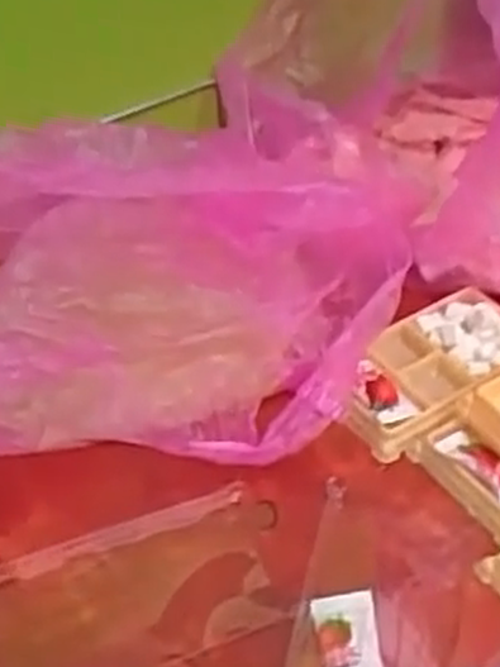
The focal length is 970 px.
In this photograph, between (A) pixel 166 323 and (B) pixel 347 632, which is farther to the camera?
(A) pixel 166 323

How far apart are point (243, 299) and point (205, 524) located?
5.22 inches

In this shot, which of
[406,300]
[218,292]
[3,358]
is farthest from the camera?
[406,300]

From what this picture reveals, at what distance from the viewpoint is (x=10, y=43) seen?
344 mm

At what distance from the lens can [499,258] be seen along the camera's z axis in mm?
619

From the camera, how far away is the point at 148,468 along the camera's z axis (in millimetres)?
524

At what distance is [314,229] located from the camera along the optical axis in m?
0.572

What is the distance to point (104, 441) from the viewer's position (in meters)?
0.526

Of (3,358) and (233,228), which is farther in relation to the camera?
(233,228)

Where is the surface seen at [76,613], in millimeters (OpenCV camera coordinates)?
(-81, 131, 476)

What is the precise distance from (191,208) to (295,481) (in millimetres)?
167

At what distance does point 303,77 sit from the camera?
0.728m

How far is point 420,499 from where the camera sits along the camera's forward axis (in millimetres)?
518

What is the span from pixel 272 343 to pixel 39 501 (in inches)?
6.02

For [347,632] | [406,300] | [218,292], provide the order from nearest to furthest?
1. [347,632]
2. [218,292]
3. [406,300]

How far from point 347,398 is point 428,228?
0.491ft

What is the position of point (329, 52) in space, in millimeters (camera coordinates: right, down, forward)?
(65, -231, 786)

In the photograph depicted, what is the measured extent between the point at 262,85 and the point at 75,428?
0.294 metres

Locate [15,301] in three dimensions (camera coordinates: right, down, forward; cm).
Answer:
(-12.1, -1.7, 52.0)

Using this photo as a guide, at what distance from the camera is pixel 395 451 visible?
53.7cm

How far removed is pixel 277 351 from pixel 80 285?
118 mm

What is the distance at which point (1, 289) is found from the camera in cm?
52.5
